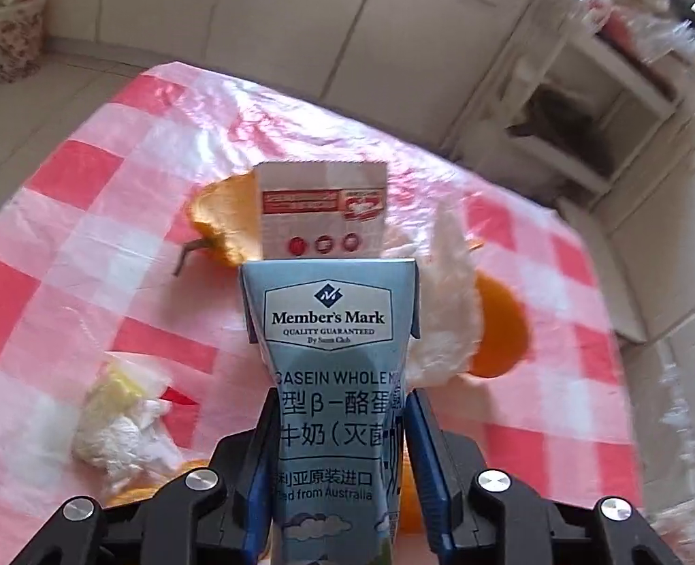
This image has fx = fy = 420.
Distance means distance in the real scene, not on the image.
The distance separating the spot at x=614, y=175 and the spot at x=150, y=146 is roughly one hundred five centimetres.
Of the spot at x=651, y=247 and the spot at x=614, y=175, the lower depth value goes to the spot at x=651, y=247.
The depth of the spot at x=229, y=390 is nineteen centimetres.
